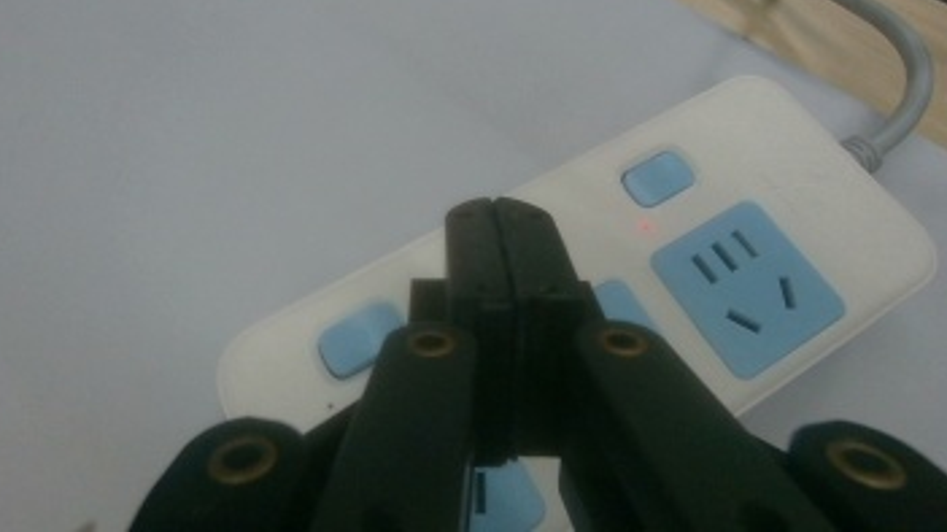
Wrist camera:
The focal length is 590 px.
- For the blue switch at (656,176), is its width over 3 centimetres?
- no
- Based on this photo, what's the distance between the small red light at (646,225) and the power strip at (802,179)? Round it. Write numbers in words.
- five centimetres
